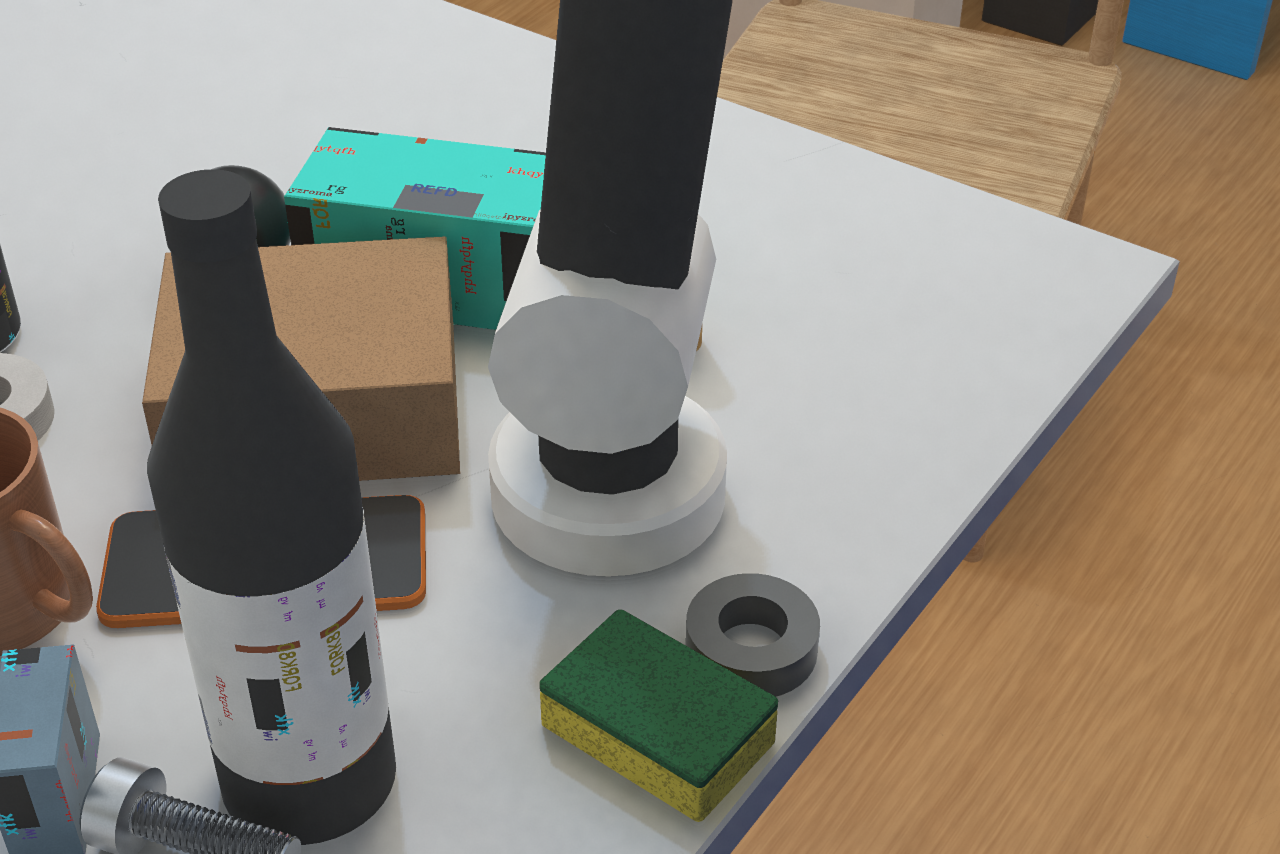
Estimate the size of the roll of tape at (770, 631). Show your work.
Actual span ~ 6.4 cm
Edges: (699, 591), (816, 658)
Apparent span = sqrt((816 - 699)**2 + (658 - 591)**2) = 135 px
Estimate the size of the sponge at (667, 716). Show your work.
Actual span ~ 9.4 cm
Edges: (568, 654), (750, 768)
Apparent span = sqrt((750 - 568)**2 + (768 - 654)**2) = 215 px
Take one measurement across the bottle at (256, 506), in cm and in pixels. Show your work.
Actual span ~ 7.4 cm
Edges: (158, 520), (360, 493)
Apparent span = sqrt((360 - 158)**2 + (520 - 493)**2) = 204 px
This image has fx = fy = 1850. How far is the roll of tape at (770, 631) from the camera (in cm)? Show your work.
Depth = focal length * actual span / apparent span = 1850 * 6.4 / 135 = 87.7 cm
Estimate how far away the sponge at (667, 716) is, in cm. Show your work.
Depth = focal length * actual span / apparent span = 1850 * 9.4 / 215 = 80.9 cm
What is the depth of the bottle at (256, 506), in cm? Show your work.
Depth = focal length * actual span / apparent span = 1850 * 7.4 / 204 = 67.1 cm
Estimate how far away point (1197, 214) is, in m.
2.727
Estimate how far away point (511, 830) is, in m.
0.783
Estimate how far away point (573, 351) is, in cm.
81.7
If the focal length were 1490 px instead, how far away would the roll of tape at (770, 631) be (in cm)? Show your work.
Depth = focal length * actual span / apparent span = 1490 * 6.4 / 135 = 70.6 cm
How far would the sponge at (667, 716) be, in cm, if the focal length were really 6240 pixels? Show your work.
Depth = focal length * actual span / apparent span = 6240 * 9.4 / 215 = 272.8 cm
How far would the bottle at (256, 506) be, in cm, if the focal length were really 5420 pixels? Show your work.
Depth = focal length * actual span / apparent span = 5420 * 7.4 / 204 = 196.6 cm
